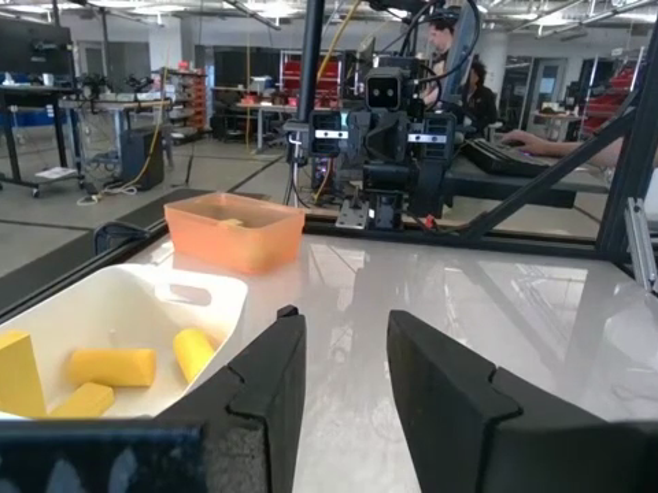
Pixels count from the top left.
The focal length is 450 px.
Which sits closer to the camera, the surface at (639, 374) or the surface at (573, 70), in this frame?
[A] the surface at (639, 374)
[B] the surface at (573, 70)
-> A
Which sits closer to the camera, the surface at (198, 77) or the surface at (599, 341), in this frame?
[A] the surface at (198, 77)
[B] the surface at (599, 341)
-> B
Which sits closer to the camera, the surface at (114, 408) or the surface at (599, 260), in this frame?
[A] the surface at (114, 408)
[B] the surface at (599, 260)
-> A
If you measured straight from the surface at (573, 70) to the surface at (639, 374) with a ruler, what would you get?
[A] 0.820 m
[B] 4.414 m
[C] 2.519 m
[D] 1.437 m
-> B
What's the depth to the surface at (26, 99)?
[A] 0.382 m
[B] 1.636 m
[C] 0.791 m
[D] 3.385 m
-> D
